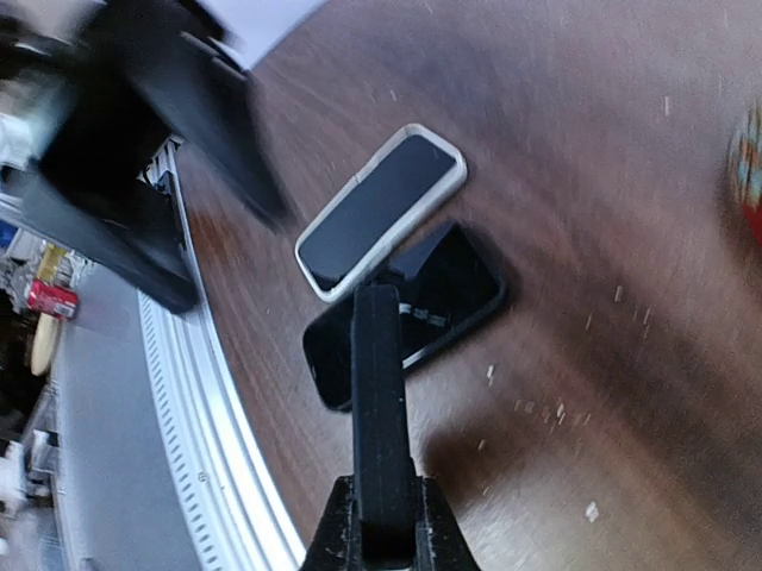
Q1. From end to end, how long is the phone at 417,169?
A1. 155 mm

